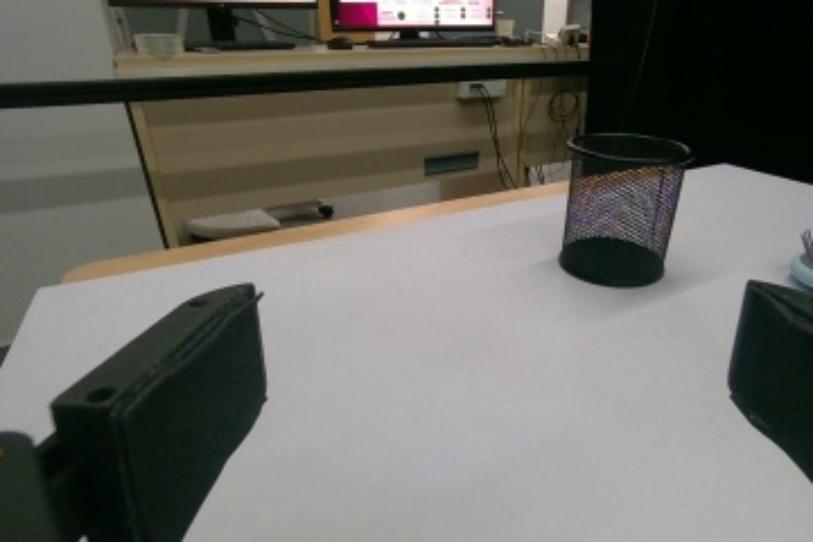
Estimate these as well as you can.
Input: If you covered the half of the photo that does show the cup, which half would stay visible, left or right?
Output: left
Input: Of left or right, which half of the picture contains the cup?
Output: right
